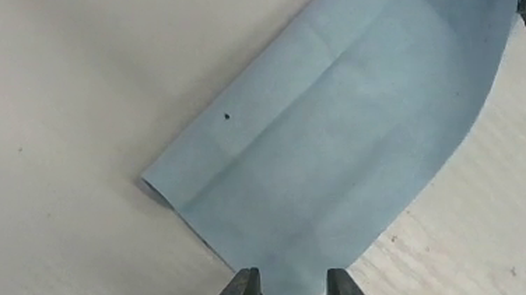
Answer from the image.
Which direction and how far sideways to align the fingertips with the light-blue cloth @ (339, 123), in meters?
right 0.015 m
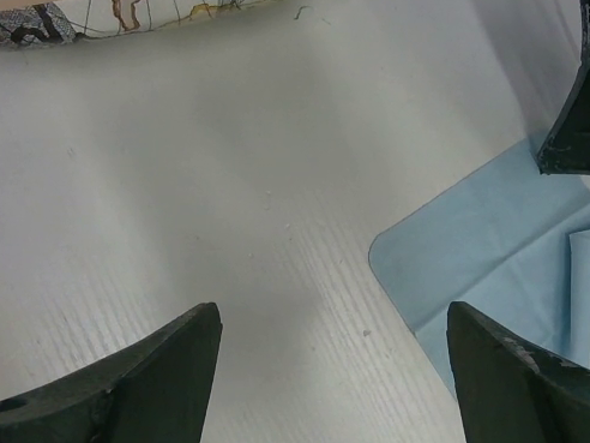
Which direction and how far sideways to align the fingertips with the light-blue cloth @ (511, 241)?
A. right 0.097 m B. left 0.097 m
A
